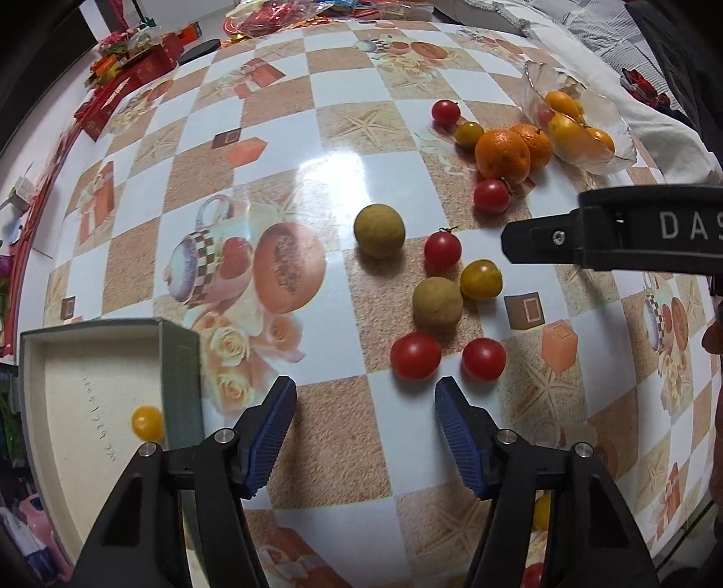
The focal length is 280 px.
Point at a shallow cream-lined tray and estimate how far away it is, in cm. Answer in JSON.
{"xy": [152, 370], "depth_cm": 12.8}
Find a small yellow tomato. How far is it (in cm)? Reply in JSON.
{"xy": [468, 133], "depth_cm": 15.1}
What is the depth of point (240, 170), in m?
0.16
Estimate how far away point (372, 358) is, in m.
0.13
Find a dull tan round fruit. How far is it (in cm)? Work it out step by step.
Pixel: (438, 296)
Endpoints: (412, 302), (462, 302)
Size in pixels = 462 − 412 = 50 px
Actual size ≈ 2.3 cm
Depth = focal length × actual size ÷ size in pixels = 280 × 2.3 ÷ 50 = 12.9 cm
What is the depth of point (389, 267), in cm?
14.5
